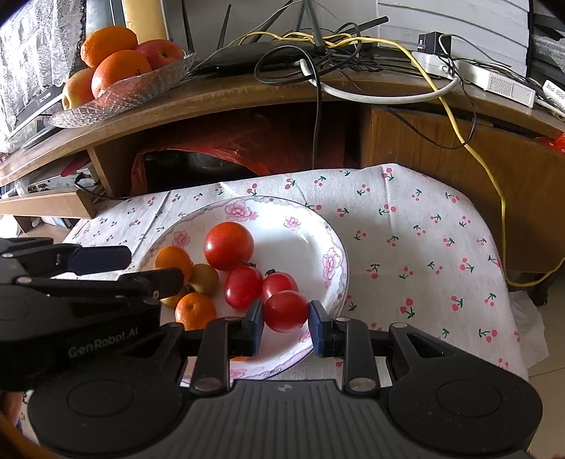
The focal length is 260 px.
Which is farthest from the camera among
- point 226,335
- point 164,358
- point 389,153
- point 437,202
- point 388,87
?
point 389,153

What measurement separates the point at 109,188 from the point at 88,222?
0.068 metres

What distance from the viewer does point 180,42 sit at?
0.392m

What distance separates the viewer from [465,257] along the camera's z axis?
0.208 metres

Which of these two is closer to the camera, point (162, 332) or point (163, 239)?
point (162, 332)

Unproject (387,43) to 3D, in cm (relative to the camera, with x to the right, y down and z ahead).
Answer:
(11.9, -23.3, 21.9)

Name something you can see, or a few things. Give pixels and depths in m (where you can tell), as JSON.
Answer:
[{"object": "white flowered plate", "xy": [268, 201], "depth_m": 0.256}, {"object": "glass bowl", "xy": [134, 95]}, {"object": "small tomato", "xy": [285, 311], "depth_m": 0.134}, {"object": "red bag", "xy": [247, 148], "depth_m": 0.344}, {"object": "big tomato", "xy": [229, 245], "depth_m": 0.213}, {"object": "mandarin", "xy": [173, 260], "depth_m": 0.188}]

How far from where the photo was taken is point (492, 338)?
0.505 ft

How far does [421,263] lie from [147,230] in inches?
12.42

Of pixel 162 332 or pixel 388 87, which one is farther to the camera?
pixel 388 87

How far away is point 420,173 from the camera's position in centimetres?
25.9

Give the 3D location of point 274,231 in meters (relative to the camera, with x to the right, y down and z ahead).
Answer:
(-0.010, -0.014, 0.253)

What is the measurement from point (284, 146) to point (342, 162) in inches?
3.96

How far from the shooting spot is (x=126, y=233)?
0.308m

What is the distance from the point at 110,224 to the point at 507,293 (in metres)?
0.491

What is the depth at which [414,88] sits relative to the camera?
216 mm

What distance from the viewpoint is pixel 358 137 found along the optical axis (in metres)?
0.432

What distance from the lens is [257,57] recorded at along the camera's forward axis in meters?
0.303
